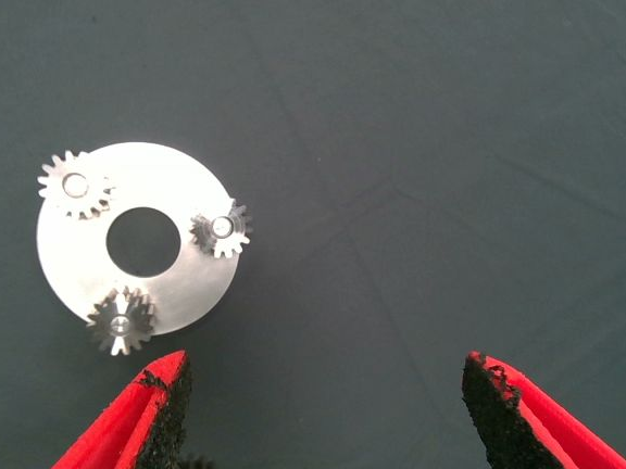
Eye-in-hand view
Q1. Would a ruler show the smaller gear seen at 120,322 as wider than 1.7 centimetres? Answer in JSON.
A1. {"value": true}

